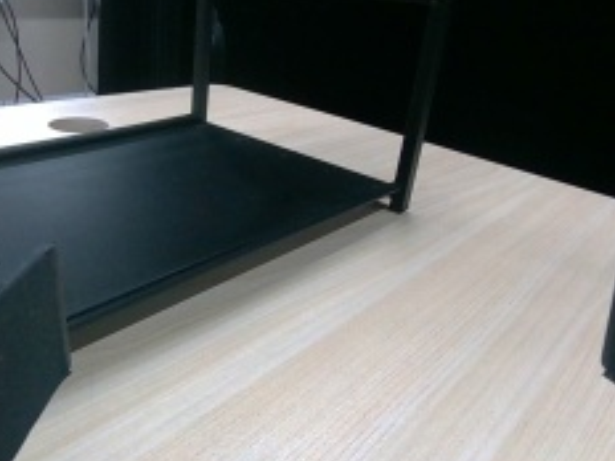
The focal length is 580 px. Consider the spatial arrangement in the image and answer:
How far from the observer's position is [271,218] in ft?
1.088

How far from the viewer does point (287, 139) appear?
20.40 inches

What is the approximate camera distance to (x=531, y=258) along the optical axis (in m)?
0.348

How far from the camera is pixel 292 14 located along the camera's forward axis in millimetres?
1353

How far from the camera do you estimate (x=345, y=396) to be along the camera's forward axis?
0.220 meters

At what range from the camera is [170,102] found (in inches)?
23.69

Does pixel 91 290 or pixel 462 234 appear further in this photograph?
pixel 462 234

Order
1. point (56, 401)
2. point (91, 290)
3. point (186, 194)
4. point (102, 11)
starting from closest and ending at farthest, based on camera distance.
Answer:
point (56, 401), point (91, 290), point (186, 194), point (102, 11)

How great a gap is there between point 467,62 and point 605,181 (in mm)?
345

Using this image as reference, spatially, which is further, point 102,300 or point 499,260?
point 499,260

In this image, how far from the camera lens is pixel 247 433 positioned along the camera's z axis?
0.197m

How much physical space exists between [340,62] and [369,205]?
3.209ft

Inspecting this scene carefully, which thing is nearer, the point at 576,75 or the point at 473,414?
the point at 473,414

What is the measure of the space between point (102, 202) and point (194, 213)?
0.177 feet

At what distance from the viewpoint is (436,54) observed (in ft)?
1.173

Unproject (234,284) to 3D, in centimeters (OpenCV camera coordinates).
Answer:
(-3.6, 2.6, 28.2)

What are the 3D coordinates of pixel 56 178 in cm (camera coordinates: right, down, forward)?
(-15.6, -3.2, 35.1)

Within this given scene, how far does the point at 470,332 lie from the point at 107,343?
16.1 cm

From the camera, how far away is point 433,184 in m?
0.452

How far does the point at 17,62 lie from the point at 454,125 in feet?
4.070

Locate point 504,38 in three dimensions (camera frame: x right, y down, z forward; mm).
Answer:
(376, -368, 1100)

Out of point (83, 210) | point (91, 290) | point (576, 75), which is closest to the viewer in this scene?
point (91, 290)

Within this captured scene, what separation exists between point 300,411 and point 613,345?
0.133 meters
